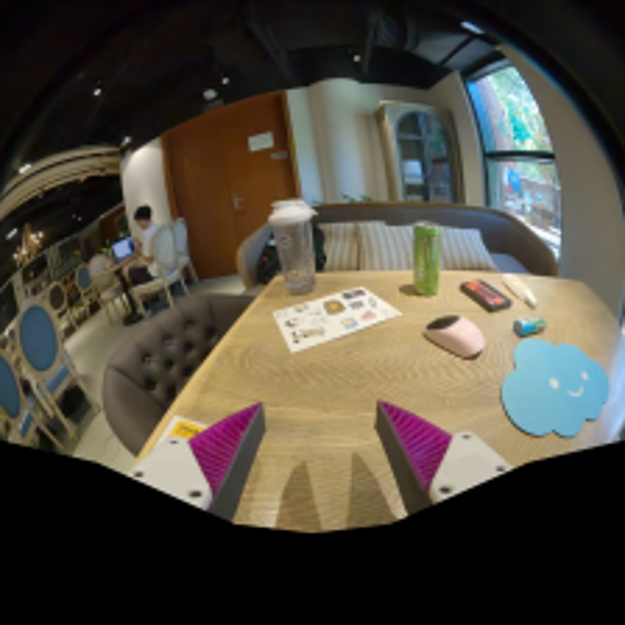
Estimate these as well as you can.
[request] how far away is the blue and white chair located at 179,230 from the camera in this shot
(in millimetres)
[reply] Estimated at 2571 millimeters.
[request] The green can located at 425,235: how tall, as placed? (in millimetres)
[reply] It stands 141 millimeters high.
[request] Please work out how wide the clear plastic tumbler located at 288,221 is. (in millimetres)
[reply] It measures about 79 millimeters.
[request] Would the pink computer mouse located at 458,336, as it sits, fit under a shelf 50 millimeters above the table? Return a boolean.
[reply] true
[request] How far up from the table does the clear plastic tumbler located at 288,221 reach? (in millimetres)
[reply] It's 200 millimeters tall.
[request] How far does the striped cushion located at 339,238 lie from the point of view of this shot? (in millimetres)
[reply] Around 1409 millimeters.
